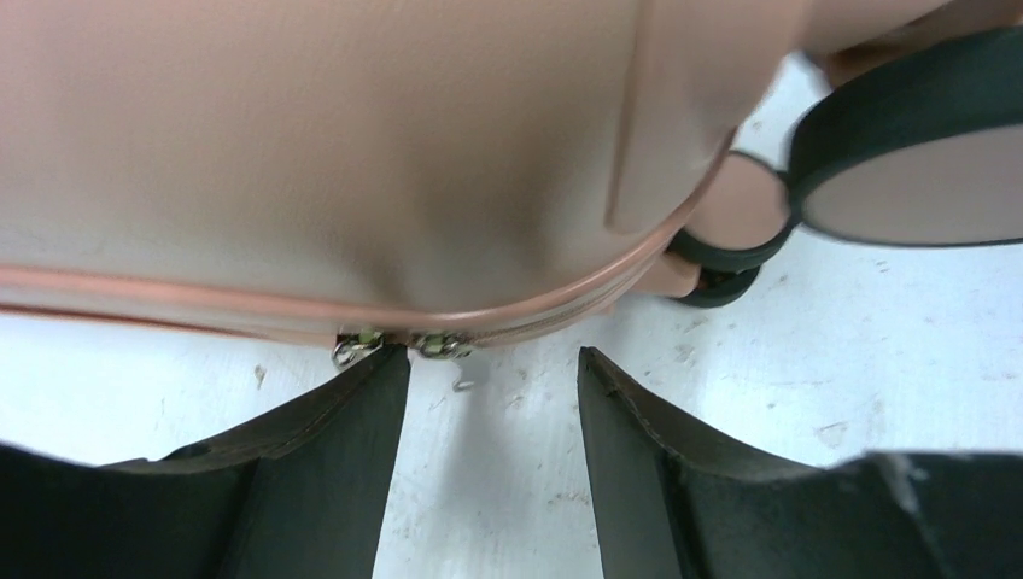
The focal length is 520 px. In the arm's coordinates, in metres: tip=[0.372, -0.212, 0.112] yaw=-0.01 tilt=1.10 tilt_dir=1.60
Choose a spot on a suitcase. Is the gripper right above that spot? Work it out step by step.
Suitcase: pixel (338, 157)
Spot straight below the gripper: (490, 355)
Offset right in the picture ≈ -0.014 m
Offset up in the picture ≈ 0.023 m
Picture right, in the arm's axes = (cos(yaw), sin(yaw)) = (cos(-0.01), sin(-0.01)) = (1.000, -0.010)
Picture up, in the arm's axes = (-sin(yaw), cos(yaw)) = (0.010, 1.000)
Move = offset right · picture right + offset up · picture up = -0.014 · (1.000, -0.010) + 0.023 · (0.010, 1.000) = (-0.014, 0.023) m
New position = tip + move = (0.372, -0.212) + (-0.014, 0.023) = (0.358, -0.189) m
Length of the move = √((-0.014)² + 0.023²) = 0.027 m
Lined up (within 0.02 m)? 0.027 ≥ 0.02, so no
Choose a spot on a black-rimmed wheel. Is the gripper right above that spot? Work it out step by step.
Black-rimmed wheel: pixel (917, 157)
Spot straight below the gripper: (490, 355)
Offset right in the picture ≈ 0.073 m
Offset up in the picture ≈ 0.022 m
Picture right, in the arm's axes = (cos(yaw), sin(yaw)) = (cos(-0.01), sin(-0.01)) = (1.000, -0.010)
Picture up, in the arm's axes = (-sin(yaw), cos(yaw)) = (0.010, 1.000)
Move = offset right · picture right + offset up · picture up = 0.073 · (1.000, -0.010) + 0.022 · (0.010, 1.000) = (0.073, 0.021) m
New position = tip + move = (0.372, -0.212) + (0.073, 0.021) = (0.445, -0.191) m
Length of the move = √(0.073² + 0.021²) = 0.076 m
Lined up (within 0.02 m)? 0.076 ≥ 0.02, so no
